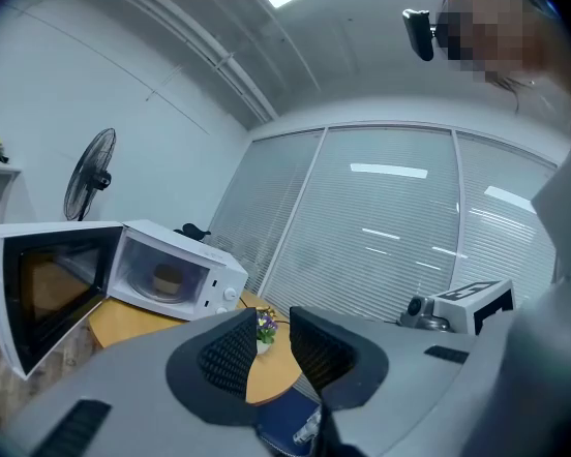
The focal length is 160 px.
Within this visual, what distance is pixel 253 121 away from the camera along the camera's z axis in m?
2.157

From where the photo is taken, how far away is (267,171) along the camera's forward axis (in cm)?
160.8

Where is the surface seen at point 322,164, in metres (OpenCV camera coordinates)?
(0.314, -0.537, 1.263)

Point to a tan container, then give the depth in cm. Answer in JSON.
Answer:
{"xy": [166, 278], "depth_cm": 45.8}

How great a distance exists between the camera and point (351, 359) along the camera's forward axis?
0.050 m

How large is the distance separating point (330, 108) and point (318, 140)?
0.546 metres

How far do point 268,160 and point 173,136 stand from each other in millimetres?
1164

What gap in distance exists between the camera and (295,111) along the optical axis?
180.9 centimetres

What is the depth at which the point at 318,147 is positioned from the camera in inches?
52.80

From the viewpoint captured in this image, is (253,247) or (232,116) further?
(232,116)

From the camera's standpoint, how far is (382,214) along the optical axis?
891 mm

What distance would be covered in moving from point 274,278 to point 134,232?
0.918 meters

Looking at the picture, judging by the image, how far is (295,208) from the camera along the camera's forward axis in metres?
1.222

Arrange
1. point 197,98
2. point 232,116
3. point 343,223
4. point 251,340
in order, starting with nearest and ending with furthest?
point 251,340
point 343,223
point 197,98
point 232,116

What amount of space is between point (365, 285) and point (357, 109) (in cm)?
163.0

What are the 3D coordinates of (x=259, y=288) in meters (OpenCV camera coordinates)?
(-0.196, 0.461, 1.124)

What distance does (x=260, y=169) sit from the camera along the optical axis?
1.687 meters

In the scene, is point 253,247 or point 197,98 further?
point 197,98
